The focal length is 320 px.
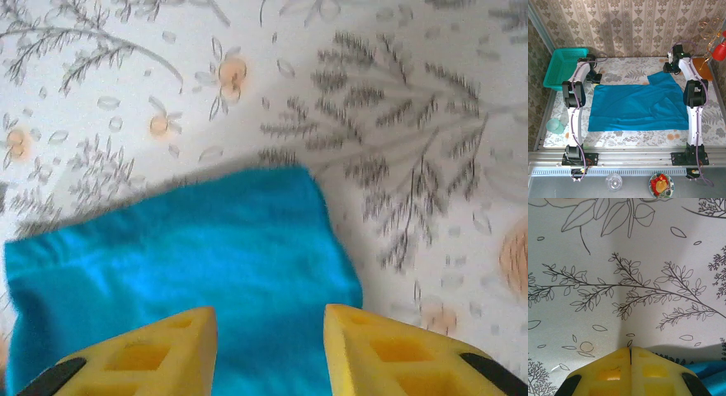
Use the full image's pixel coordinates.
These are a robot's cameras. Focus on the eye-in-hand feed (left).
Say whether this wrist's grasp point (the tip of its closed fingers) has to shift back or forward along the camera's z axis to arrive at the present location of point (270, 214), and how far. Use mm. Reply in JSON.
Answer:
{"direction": "forward", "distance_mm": 38}

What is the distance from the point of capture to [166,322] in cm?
7.9

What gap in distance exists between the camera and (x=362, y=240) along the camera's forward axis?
140 millimetres

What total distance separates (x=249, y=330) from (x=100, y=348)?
0.276 feet

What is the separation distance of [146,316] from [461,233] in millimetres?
145

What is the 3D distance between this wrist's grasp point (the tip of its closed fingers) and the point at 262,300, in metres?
0.047

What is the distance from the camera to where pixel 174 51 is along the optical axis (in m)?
0.150

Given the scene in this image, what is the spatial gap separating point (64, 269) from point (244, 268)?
9.4 centimetres

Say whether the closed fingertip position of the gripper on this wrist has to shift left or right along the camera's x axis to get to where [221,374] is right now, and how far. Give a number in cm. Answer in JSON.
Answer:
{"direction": "left", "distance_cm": 2.1}

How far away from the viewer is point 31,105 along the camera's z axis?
16.2cm

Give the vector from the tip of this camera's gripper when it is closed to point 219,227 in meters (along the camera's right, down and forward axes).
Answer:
(-0.020, -0.023, 0.041)

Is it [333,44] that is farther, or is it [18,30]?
[18,30]

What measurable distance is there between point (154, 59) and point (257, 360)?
0.146m

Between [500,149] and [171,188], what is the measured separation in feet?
0.470

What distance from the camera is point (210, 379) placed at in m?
0.086

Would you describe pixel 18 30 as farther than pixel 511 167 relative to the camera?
Yes

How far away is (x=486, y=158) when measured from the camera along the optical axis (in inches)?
5.20

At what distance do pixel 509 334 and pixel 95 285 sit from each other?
0.185 meters

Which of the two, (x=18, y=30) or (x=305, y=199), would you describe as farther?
(x=18, y=30)

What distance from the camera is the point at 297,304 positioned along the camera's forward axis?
13.7 centimetres

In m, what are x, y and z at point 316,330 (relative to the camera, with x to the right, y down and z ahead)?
(0.021, 0.057, 0.137)

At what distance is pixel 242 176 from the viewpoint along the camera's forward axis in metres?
0.141

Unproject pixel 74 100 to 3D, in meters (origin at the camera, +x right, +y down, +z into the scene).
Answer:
(-0.095, -0.048, 0.158)

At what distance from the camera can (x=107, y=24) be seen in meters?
0.155

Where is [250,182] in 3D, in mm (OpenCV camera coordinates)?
(-7, -6, 137)
